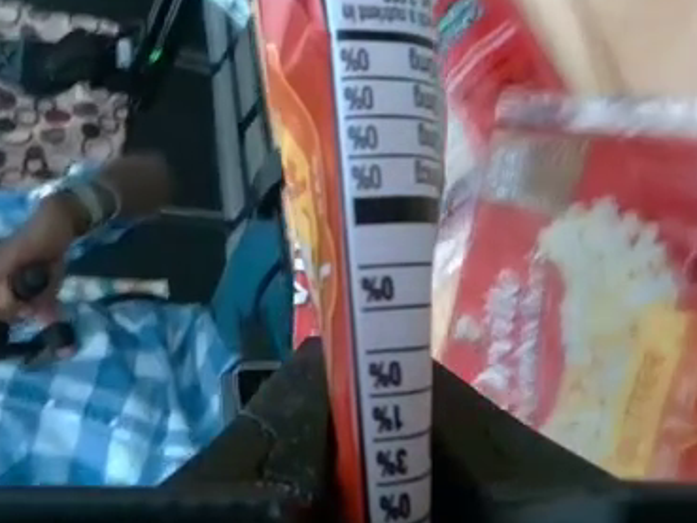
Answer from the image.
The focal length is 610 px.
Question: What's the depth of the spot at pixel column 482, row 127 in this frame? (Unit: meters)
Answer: 0.252 m

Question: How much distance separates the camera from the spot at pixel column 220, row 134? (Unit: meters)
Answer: 2.179 m

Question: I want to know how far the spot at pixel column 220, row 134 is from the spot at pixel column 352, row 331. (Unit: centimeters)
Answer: 221.5 cm

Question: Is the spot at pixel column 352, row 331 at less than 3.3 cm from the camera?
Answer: no

